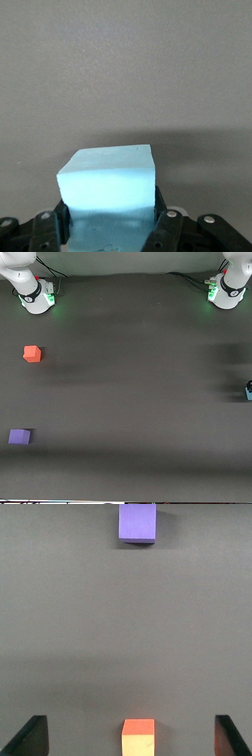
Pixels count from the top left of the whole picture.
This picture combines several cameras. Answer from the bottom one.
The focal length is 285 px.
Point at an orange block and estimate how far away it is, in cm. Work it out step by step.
Position in the image: (138, 740)
Edges: (121, 741), (154, 741)
Size in the image = 154 − 121 = 33 px
Real size ≈ 6.3 cm
Depth = focal length × real size ÷ size in the image = 285 × 6.3 ÷ 33 = 54.4 cm
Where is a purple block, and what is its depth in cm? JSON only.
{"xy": [137, 521], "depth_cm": 47.2}
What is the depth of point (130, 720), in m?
0.58
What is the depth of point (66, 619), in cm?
55.8
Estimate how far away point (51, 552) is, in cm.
53.8
